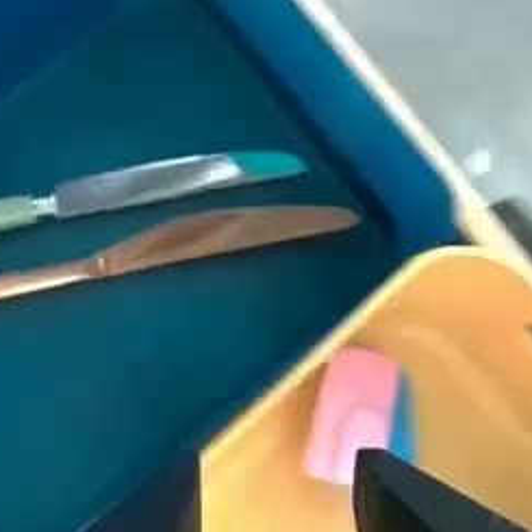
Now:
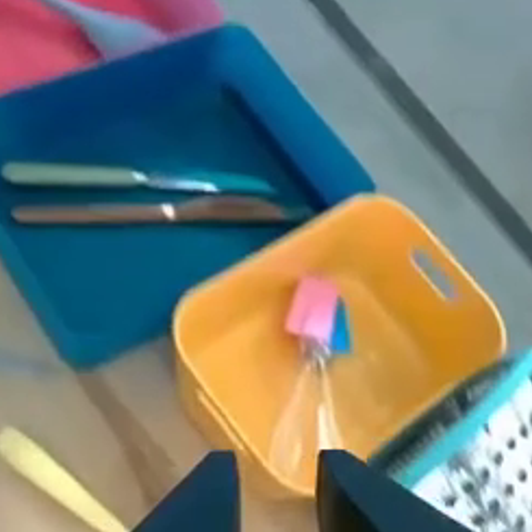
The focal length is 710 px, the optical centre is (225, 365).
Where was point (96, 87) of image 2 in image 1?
out of view
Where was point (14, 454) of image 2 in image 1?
out of view
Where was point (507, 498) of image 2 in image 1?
out of view
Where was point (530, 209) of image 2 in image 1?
out of view
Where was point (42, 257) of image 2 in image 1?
out of view
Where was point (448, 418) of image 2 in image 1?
out of view
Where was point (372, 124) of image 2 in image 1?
out of view
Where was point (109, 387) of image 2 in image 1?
out of view
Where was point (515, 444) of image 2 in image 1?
out of view
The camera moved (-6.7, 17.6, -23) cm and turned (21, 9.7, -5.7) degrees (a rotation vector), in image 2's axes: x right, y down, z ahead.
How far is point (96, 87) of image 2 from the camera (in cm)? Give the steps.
Match in image 1: out of view, so can't triangulate
Estimated depth ≈ 51.0 cm
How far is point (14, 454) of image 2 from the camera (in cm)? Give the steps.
Match in image 1: out of view, so can't triangulate
Estimated depth ≈ 42.9 cm
